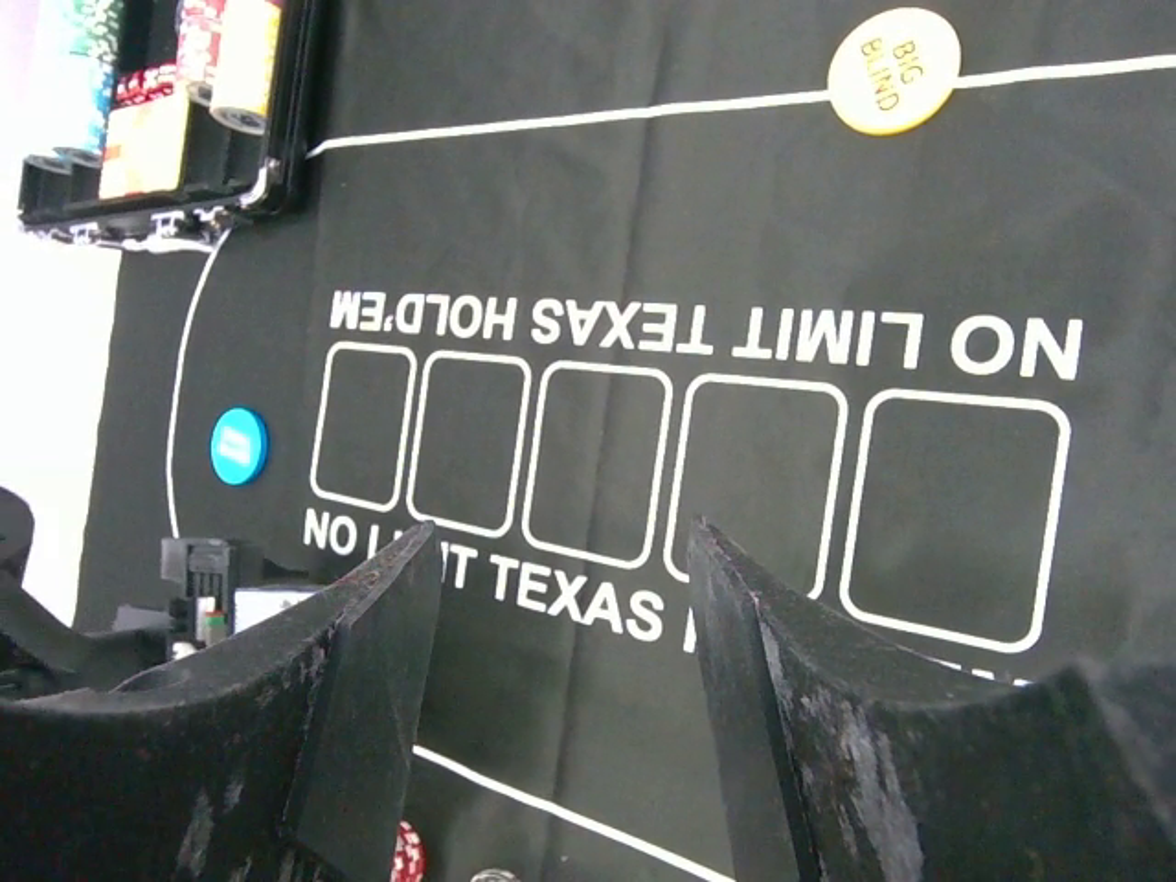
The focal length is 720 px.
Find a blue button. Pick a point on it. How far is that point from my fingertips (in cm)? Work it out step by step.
Where the fingertips would meet: at (563, 540), depth ≈ 14.9 cm
Blue button: at (239, 449), depth ≈ 47.0 cm
Ahead = object depth - fingertip depth = 47.0 - 14.9 = 32.1 cm
Right of the fingertips ≈ -22.5 cm
Down from the fingertips ≈ -1.7 cm
Total distance = √(ahead² + right² + down²) = √(32.1² + (-22.5)² + (-1.7)²) = 39.2 cm
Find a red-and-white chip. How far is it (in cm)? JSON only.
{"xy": [410, 855], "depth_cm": 38.2}
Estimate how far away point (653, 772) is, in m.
0.329
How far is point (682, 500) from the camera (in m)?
0.330
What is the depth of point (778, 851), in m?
0.082
